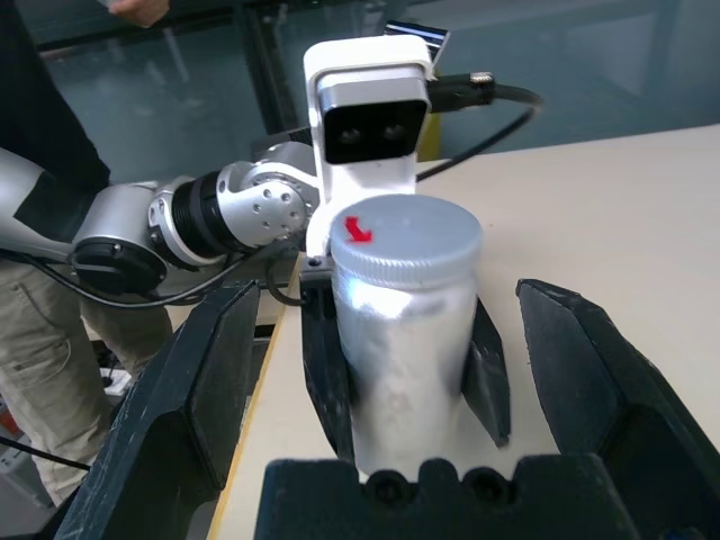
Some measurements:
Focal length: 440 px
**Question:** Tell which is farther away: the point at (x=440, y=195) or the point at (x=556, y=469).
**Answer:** the point at (x=440, y=195)

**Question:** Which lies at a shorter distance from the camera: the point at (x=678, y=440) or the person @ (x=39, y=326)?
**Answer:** the point at (x=678, y=440)

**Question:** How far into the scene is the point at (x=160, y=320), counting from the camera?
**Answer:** 101.4 centimeters

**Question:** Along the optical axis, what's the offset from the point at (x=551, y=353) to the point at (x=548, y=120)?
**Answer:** 114.1 centimeters

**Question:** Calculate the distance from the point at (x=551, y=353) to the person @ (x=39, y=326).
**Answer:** 79.5 centimeters

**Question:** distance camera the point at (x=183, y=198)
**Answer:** 31.2 centimeters

